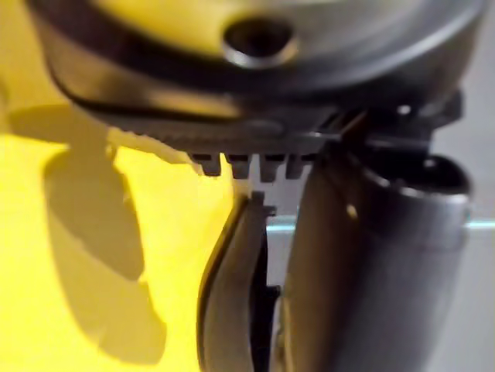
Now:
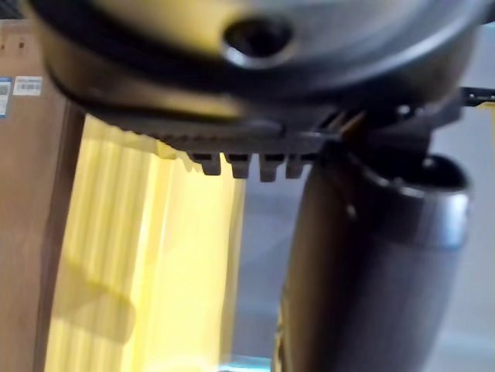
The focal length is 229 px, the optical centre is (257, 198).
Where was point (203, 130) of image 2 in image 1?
on the gripper
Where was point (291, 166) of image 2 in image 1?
on the gripper
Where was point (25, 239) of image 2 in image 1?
out of view
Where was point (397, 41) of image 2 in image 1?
moved
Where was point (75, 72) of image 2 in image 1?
on the gripper
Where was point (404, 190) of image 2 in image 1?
on the gripper
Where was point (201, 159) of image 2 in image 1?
on the gripper
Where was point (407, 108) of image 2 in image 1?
on the gripper
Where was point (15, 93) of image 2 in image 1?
out of view
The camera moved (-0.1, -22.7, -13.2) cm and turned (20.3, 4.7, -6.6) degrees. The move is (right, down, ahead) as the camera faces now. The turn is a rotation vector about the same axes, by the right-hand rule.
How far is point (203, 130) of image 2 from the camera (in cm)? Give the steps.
Same point in image 1: it moves with the camera, so can't triangulate
Depth: about 5.4 cm
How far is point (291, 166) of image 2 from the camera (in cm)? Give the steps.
Same point in image 1: it moves with the camera, so can't triangulate
Depth: about 11.4 cm
